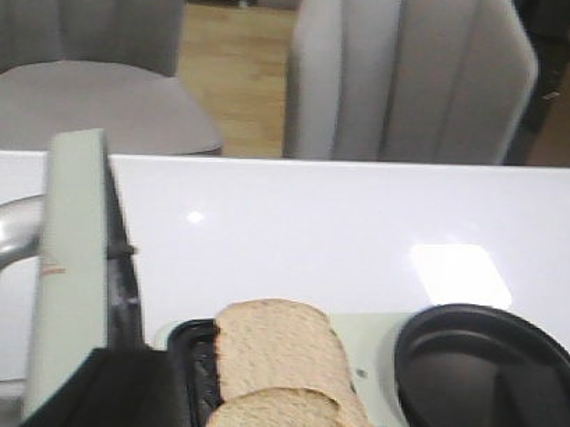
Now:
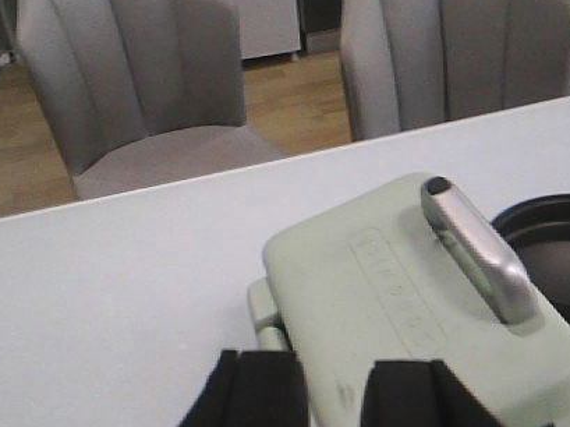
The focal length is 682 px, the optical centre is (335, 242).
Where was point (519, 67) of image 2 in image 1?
[464, 106]
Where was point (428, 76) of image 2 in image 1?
[374, 88]
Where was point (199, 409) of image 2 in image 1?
on the gripper
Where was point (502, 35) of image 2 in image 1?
[456, 70]
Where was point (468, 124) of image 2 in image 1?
[404, 172]
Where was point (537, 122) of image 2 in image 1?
[470, 188]
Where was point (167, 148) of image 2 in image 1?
[82, 81]
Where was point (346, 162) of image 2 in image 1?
[270, 183]
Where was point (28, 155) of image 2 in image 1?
out of view
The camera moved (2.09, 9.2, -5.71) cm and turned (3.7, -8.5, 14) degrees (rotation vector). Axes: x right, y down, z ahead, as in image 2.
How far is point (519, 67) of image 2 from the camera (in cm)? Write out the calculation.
Match in image 1: (464, 106)
Lens distortion: small
Corrected for the turn = (464, 106) rotated by (-3.7, 8.5, -14) degrees = (536, 107)
Shift in y = 107 − 67 = 40 px
Pixels from centre = 107 − 242 = -135 px
Depth = (focal length × move down − pixels from centre × move ahead) ÷ shift = (682 × 9.2 − (-135) × (-5.71)) ÷ 40 = (6274.4 − 770.85) ÷ 40 = 5503.55 ÷ 40 = 137.6 cm
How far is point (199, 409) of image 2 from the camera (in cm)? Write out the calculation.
Match in image 1: it moves with the camera, so can't triangulate
Depth by eye ≈ 9.5 cm
